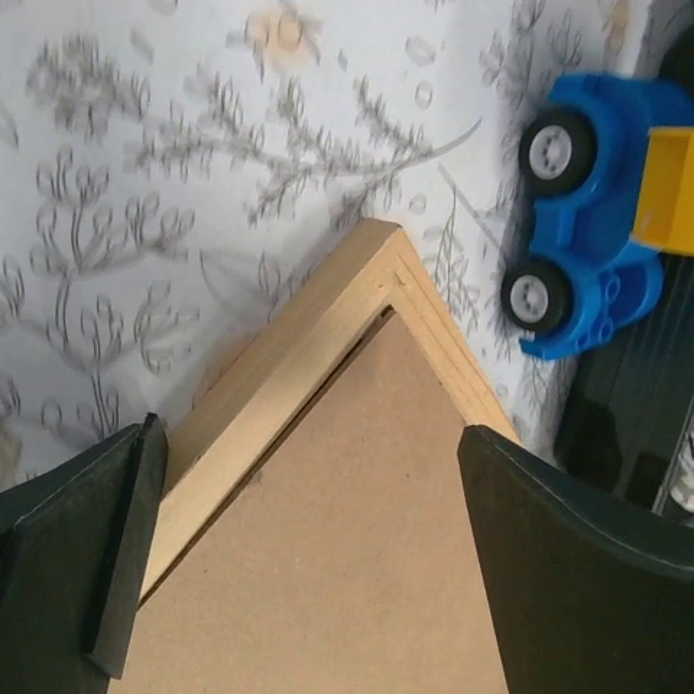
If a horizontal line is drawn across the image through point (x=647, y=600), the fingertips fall above it.
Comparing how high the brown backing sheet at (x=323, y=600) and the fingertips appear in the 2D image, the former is lower.
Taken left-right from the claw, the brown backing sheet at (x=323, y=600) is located 3 millimetres to the right.
